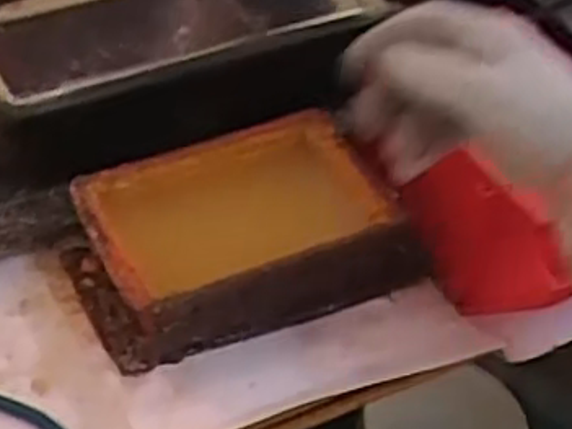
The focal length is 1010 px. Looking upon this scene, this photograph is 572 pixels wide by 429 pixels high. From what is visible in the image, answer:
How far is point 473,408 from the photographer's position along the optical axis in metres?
1.197

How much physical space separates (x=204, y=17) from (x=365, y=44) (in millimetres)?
296

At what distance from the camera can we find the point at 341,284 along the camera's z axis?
0.684 m

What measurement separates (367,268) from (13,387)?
9.73 inches

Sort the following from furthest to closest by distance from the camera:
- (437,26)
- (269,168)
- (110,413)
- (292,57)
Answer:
(292,57)
(269,168)
(110,413)
(437,26)

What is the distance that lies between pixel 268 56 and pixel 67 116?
158mm

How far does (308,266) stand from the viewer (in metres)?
0.660

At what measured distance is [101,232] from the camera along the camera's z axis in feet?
2.151

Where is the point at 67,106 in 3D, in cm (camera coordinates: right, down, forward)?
(-15.5, -7.6, 71.2)

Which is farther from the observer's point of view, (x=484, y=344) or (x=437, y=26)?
(x=484, y=344)

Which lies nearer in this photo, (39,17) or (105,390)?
(105,390)

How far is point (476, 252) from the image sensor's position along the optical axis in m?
0.675

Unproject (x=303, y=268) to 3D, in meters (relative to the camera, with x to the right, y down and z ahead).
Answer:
(0.012, 0.035, 0.659)

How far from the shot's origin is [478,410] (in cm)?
119.9

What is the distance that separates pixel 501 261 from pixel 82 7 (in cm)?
37.9

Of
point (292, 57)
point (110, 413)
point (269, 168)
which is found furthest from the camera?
point (292, 57)

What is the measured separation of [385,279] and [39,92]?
0.918 feet

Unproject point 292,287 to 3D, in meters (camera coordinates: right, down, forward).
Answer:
(0.004, 0.048, 0.664)

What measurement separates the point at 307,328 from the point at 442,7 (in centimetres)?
25.4

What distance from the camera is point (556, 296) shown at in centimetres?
61.5

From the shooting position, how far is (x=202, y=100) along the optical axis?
2.516 ft

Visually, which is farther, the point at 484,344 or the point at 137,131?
the point at 137,131

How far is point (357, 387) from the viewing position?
63.5cm
